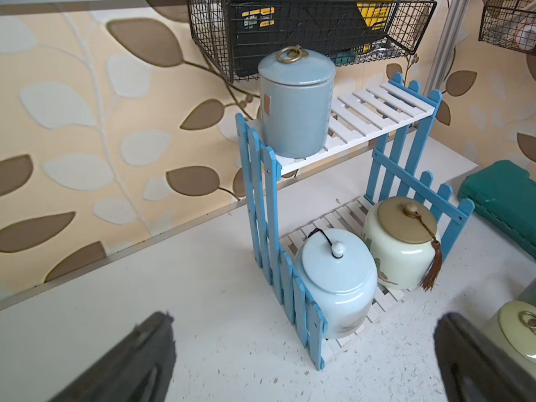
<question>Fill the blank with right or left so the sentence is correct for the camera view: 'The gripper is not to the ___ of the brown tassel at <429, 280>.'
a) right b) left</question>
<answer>a) right</answer>
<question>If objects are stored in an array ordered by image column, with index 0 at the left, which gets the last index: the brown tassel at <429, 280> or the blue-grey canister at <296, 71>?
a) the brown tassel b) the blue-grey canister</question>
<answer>a) the brown tassel</answer>
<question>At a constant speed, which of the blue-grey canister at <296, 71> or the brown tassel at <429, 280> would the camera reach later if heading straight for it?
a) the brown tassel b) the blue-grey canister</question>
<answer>a) the brown tassel</answer>
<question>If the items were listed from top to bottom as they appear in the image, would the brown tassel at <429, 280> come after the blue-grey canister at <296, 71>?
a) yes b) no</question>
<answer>a) yes</answer>
